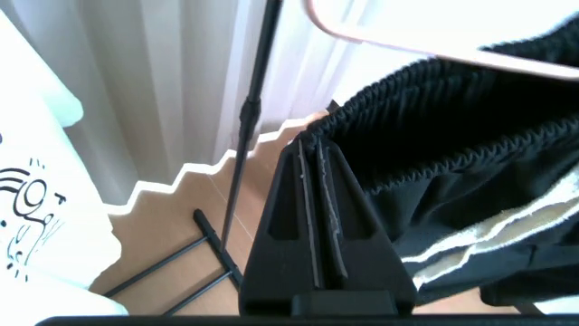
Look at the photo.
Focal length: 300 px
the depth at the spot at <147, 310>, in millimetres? 1020 mm
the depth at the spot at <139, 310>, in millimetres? 1013 mm
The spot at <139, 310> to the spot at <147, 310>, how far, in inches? 1.0 in
